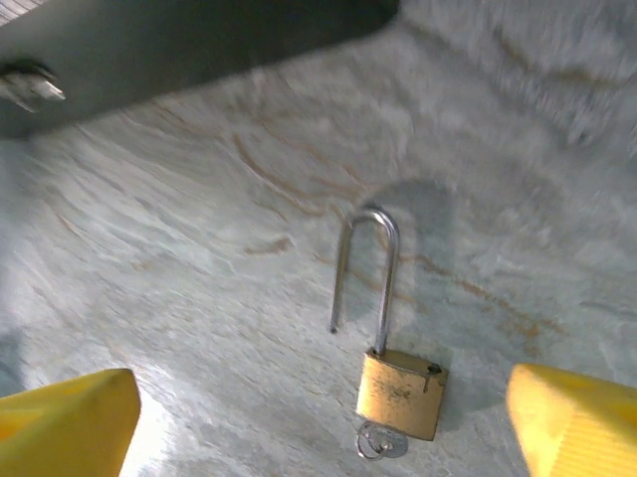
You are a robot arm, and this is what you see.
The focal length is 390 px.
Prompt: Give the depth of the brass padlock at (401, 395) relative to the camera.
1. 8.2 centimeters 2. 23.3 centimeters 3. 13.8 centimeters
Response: 3.

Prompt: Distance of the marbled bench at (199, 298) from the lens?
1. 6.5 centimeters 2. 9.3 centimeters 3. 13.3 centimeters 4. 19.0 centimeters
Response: 4.

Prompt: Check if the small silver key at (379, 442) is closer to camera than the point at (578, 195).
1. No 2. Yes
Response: 1.

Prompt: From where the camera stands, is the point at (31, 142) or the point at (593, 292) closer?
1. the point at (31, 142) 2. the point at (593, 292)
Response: 2.

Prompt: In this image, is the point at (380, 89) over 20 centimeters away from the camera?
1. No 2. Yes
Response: 1.

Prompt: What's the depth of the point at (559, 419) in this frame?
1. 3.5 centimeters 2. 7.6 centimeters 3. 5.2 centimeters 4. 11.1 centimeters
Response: 2.

